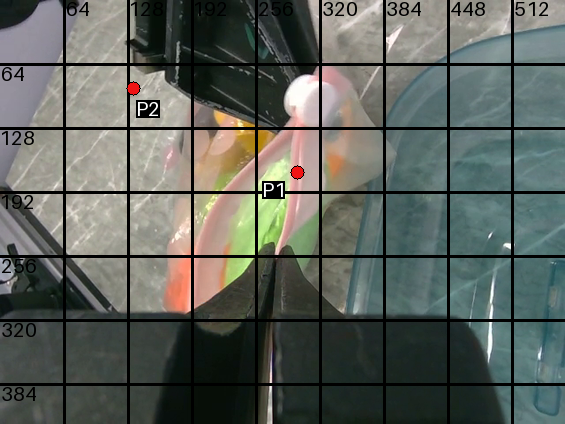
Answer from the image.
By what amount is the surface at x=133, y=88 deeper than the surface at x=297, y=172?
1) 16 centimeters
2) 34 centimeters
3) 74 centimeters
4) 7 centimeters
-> 2
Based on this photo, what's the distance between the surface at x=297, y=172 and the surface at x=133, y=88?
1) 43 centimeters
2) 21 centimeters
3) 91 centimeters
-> 1
